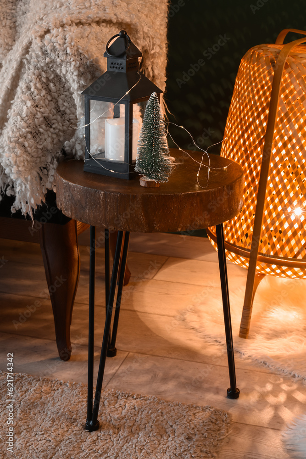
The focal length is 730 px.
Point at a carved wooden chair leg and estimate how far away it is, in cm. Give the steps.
Position in the image: (61, 277)
Opposite edges: (58, 225), (65, 359)
Apparent span = sqrt((65 - 58)**2 + (359 - 225)**2) = 134 px
Real span ~ 27.6 cm
Distance = focal length * real span / apparent span = 730 * 27.6 / 134 = 150.4 cm
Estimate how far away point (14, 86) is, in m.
1.455
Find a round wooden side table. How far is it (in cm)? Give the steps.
Position in the image: (150, 218)
Opposite edges: (86, 427), (182, 151)
Apparent span = sqrt((182 - 86)**2 + (427 - 151)**2) = 292 px
Real span ~ 49.9 cm
Distance = focal length * real span / apparent span = 730 * 49.9 / 292 = 124.8 cm
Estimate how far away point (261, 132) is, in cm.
157.4
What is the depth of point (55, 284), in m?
1.496
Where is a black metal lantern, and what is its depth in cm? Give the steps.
Position in the image: (116, 111)
Opposite edges: (107, 175), (126, 33)
Apparent span = sqrt((126 - 107)**2 + (175 - 33)**2) = 143 px
Real span ~ 25.5 cm
Distance = focal length * real span / apparent span = 730 * 25.5 / 143 = 130.2 cm
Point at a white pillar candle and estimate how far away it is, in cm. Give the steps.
Position in the image: (119, 138)
Opposite edges: (116, 160), (121, 116)
Apparent span = sqrt((121 - 116)**2 + (160 - 116)**2) = 44 px
Real span ~ 8.0 cm
Distance = focal length * real span / apparent span = 730 * 8.0 / 44 = 132.7 cm
